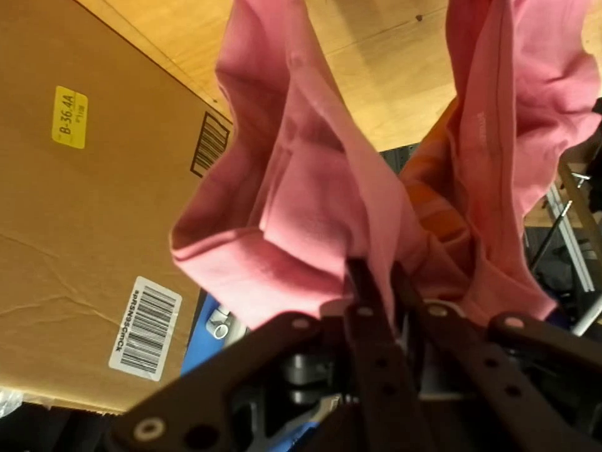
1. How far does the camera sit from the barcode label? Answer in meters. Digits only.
0.381
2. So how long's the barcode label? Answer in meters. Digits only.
0.076
